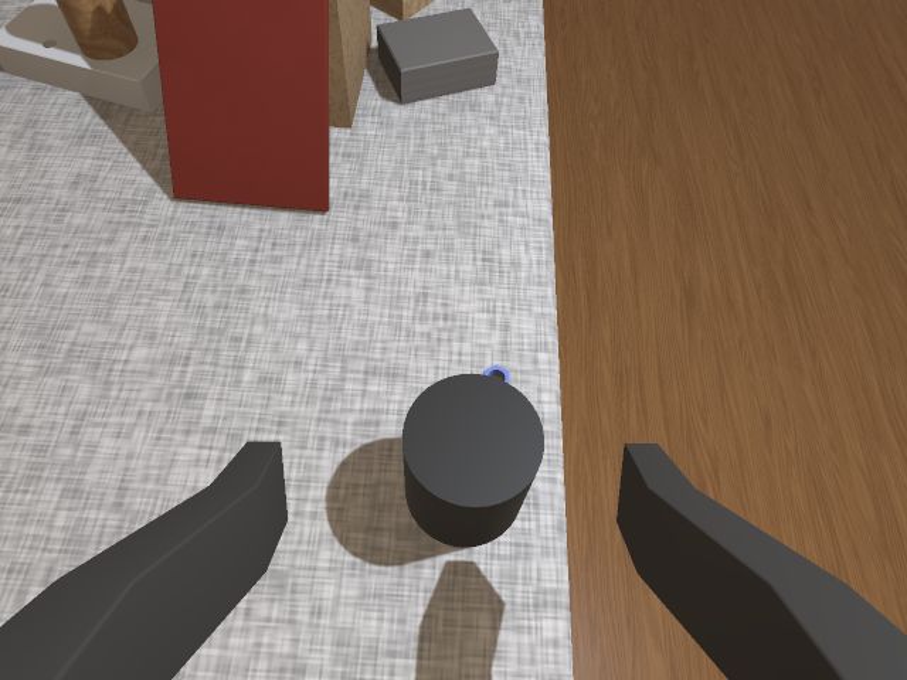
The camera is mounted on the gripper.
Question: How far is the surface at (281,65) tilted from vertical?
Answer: 33°.

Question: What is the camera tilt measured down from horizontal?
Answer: 59°.

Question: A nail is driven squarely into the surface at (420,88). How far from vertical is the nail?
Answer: 90°.

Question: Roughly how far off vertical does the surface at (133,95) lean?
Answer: 0°.

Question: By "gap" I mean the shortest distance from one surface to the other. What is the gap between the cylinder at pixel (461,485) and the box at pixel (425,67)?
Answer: 17.9 cm.

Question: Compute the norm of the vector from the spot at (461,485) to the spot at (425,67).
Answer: 21.8 cm.

